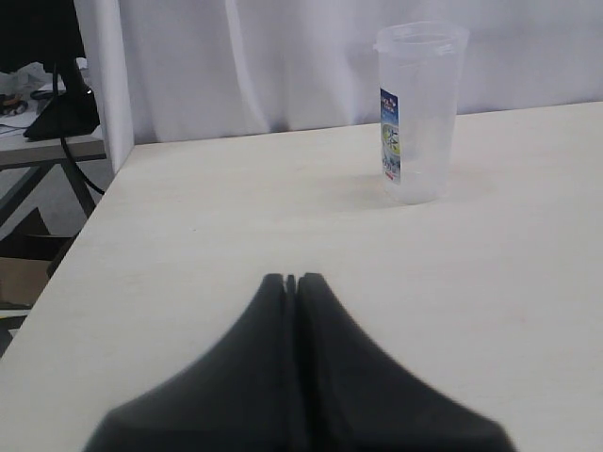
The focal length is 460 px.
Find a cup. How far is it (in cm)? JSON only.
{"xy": [421, 54], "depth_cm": 40.5}
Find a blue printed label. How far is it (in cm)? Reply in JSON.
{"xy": [390, 137], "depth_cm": 46.9}
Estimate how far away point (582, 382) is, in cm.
30.6
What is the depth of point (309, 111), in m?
0.666
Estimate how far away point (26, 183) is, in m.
1.250
